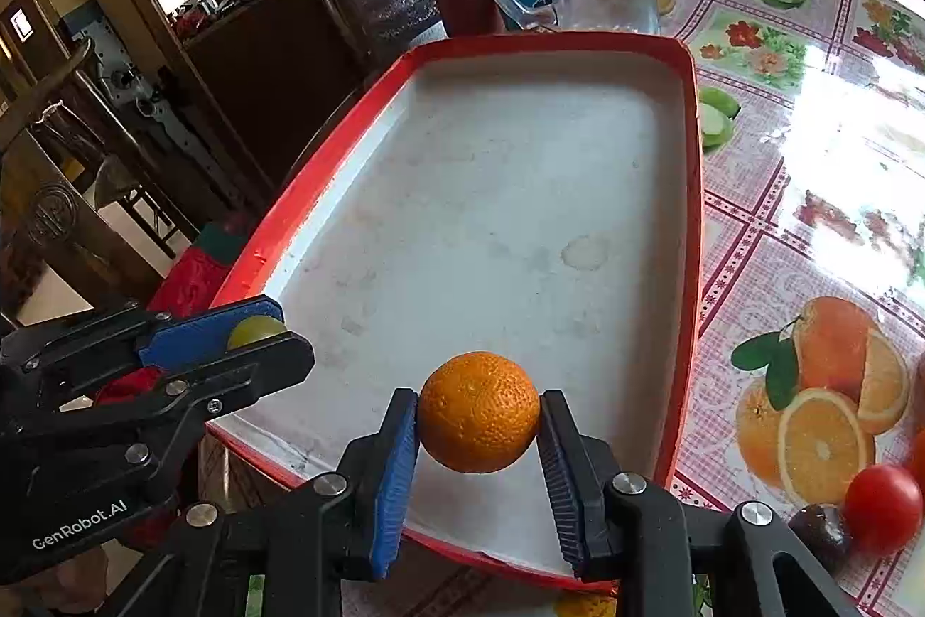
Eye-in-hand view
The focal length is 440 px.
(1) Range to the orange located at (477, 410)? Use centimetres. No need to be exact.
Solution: Estimated at 11 cm.
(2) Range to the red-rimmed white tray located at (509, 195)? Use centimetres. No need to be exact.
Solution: Estimated at 22 cm.
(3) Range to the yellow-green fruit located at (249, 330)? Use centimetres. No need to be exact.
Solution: Estimated at 14 cm.
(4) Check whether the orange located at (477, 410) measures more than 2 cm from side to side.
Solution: Yes.
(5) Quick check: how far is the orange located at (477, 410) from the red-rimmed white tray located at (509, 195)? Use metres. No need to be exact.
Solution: Looks like 0.14 m.
